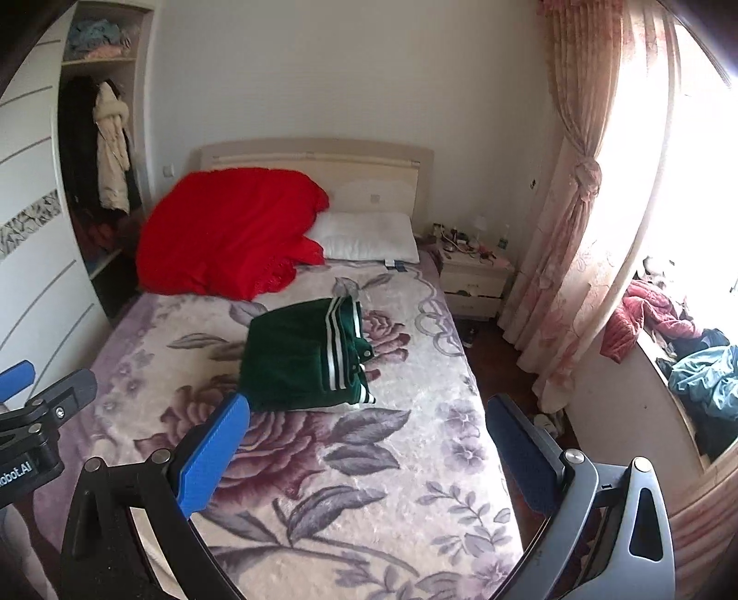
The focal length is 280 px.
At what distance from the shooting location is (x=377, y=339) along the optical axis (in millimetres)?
1046

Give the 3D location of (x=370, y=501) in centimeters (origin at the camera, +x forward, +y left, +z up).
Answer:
(60.6, -1.1, -48.2)

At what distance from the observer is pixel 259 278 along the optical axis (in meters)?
1.11

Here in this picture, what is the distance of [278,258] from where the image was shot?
1173mm

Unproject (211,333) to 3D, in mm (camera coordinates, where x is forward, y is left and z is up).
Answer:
(937, 574, -81)

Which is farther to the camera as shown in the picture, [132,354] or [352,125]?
[352,125]

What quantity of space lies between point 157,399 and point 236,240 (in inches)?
27.85

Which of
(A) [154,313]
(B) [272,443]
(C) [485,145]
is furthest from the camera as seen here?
(C) [485,145]

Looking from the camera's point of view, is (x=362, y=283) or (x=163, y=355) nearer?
(x=163, y=355)

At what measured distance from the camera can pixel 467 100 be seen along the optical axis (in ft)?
3.89

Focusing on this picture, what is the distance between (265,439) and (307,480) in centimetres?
16.3

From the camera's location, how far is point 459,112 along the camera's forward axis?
1.24 m

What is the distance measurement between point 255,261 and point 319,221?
1.520 feet

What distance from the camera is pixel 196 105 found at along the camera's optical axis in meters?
1.16

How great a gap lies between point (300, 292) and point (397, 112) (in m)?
1.11

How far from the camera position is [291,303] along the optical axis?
111.7 centimetres

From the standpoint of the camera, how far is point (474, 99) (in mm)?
1179

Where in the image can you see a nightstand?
(475, 276)
